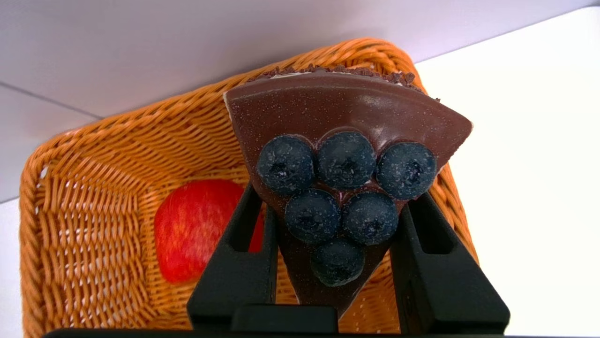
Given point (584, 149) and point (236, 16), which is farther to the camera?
point (584, 149)

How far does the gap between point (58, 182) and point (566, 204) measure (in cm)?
39.8

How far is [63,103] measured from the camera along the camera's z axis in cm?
19.5

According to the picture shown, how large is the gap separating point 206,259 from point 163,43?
0.13 metres

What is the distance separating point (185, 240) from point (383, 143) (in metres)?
0.15

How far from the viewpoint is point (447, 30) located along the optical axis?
9.13 inches

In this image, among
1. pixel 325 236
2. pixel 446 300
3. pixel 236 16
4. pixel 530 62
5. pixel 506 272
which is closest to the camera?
pixel 446 300

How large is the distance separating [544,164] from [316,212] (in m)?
0.25

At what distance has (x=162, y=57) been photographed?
0.18 m

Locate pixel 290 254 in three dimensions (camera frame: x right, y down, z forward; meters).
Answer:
(-0.004, 0.027, 0.097)

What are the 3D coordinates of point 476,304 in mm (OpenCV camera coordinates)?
(37, 28, 64)

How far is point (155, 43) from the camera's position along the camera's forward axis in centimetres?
16.6

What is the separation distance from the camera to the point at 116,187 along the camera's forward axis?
0.27m

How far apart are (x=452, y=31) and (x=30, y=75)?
279mm

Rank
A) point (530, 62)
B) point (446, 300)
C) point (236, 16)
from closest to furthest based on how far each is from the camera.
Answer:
point (446, 300), point (236, 16), point (530, 62)

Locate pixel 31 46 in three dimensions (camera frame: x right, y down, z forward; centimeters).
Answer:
(-13.3, -6.1, 14.7)

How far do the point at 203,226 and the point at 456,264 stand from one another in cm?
15.5

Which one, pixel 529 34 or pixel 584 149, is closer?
pixel 584 149

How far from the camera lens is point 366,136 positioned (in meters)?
0.08

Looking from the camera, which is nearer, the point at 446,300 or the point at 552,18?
the point at 446,300

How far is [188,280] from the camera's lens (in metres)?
0.20

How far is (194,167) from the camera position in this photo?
27.5 centimetres

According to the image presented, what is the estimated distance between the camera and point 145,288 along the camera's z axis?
0.28 m
